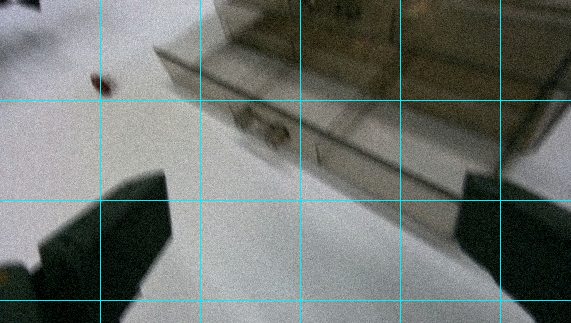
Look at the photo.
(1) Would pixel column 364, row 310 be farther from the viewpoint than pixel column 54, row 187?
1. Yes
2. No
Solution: 2.
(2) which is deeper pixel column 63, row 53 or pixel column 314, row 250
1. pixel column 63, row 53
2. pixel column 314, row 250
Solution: 1.
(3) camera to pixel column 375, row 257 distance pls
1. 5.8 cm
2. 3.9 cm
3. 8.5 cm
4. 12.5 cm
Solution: 4.
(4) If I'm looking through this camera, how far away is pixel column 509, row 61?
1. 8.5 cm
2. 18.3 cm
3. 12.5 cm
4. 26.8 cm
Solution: 3.
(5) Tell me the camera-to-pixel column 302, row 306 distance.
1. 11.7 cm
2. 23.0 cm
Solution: 1.
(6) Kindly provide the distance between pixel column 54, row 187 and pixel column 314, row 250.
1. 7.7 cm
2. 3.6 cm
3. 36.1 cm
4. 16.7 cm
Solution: 4.
